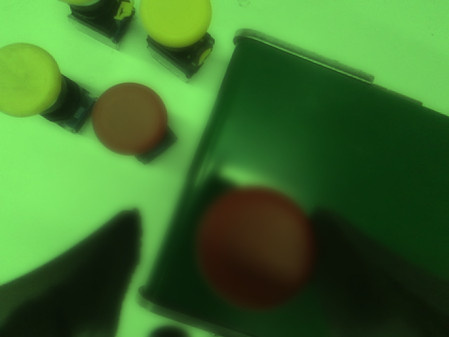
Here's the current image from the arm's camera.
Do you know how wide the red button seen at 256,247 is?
Around 0.037 m across.
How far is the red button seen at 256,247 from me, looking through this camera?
0.104 m or so.
